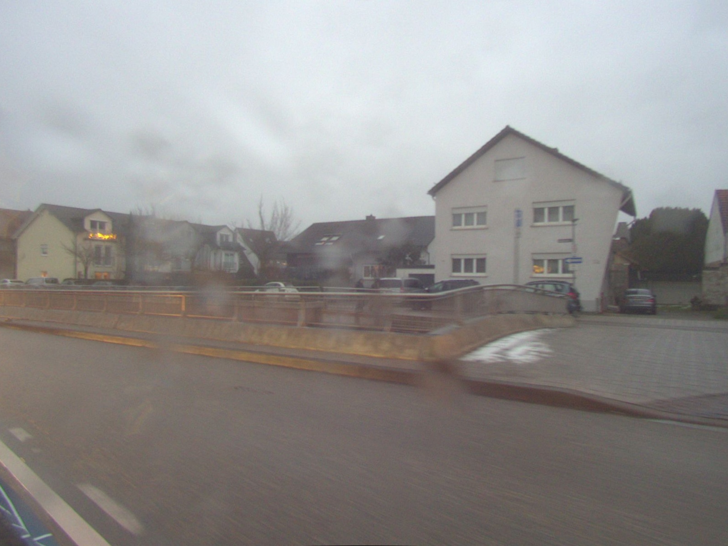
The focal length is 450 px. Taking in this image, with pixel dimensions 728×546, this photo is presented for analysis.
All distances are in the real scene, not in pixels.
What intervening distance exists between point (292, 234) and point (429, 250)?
63.8 feet

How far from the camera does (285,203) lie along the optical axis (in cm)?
2588

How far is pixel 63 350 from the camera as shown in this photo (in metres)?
9.69

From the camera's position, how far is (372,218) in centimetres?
5119

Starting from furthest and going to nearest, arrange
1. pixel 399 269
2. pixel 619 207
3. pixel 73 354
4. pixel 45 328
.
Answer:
pixel 399 269 → pixel 619 207 → pixel 45 328 → pixel 73 354

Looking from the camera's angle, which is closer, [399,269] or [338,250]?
[399,269]

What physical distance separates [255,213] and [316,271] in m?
25.5

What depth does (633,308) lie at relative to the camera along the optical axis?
974 inches

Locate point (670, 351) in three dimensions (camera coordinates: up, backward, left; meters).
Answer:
(-1.22, -7.33, -4.95)

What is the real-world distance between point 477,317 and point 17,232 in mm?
69897

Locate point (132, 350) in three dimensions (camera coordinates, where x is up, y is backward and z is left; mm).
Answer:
(-1609, -9769, 4961)

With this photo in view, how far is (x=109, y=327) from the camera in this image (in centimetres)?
1267

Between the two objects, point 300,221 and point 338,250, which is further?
point 338,250

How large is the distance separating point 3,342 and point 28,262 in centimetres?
4944

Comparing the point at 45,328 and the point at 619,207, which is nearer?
the point at 45,328

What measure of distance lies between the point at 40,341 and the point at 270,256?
14466 mm

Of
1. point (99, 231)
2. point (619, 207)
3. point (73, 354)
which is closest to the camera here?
point (73, 354)

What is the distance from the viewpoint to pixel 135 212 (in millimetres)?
47661

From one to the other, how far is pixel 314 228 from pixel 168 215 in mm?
16432

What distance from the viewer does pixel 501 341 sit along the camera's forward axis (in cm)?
810

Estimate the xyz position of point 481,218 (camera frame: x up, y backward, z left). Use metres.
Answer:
(3.19, -27.01, -7.00)

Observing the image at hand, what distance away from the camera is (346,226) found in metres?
50.1

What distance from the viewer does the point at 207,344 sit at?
9588 mm
